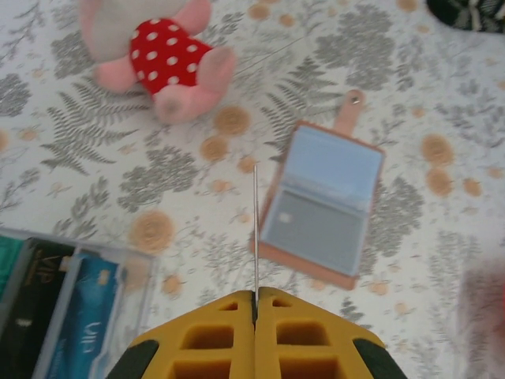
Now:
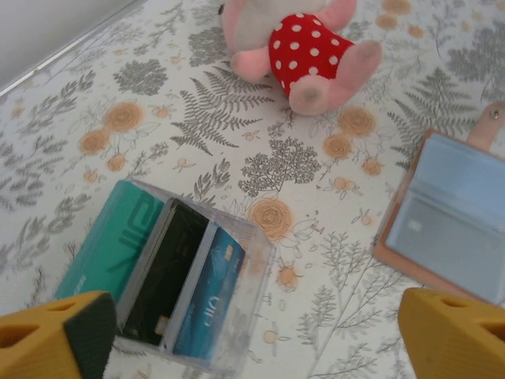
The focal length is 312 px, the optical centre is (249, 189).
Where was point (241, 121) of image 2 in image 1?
[116, 135]
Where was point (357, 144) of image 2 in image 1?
[233, 143]
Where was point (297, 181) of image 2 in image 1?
[176, 190]
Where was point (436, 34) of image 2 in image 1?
[305, 21]
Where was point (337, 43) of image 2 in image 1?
[194, 49]
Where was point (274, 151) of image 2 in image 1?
[151, 162]
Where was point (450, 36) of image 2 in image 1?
[317, 23]
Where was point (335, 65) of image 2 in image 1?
[194, 73]
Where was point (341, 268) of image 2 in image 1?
[221, 268]
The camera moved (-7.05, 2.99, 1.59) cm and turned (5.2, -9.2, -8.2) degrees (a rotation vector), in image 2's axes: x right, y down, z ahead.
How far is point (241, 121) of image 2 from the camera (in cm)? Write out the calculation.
Match in image 1: (116, 135)
Lens distortion: small
Without the rotation = (116, 135) rotated by (-5.2, 9.2, 8.2) degrees = (179, 152)
Parallax in x = 179 - 241 = -62 px
Pixels from centre = 179 - 249 = -70 px
Depth = (focal length * move right - pixels from centre * move ahead) / parallax = (312 * (-7.05) - (-70) * 1.59) / (-62) = (-2199.6 - (-111.3)) / (-62) = -2088.3 / (-62) = 33.7 cm
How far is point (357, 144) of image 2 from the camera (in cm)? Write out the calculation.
Match in image 1: (233, 143)
Lens distortion: small
Without the rotation = (233, 143) rotated by (-5.2, 9.2, 8.2) degrees = (288, 173)
Parallax in x = 288 - 357 = -69 px
Pixels from centre = 288 - 249 = 39 px
Depth = (focal length * move right - pixels from centre * move ahead) / parallax = (312 * (-7.05) - 39 * 1.59) / (-69) = (-2199.6 - 62.01) / (-69) = -2261.61 / (-69) = 32.8 cm
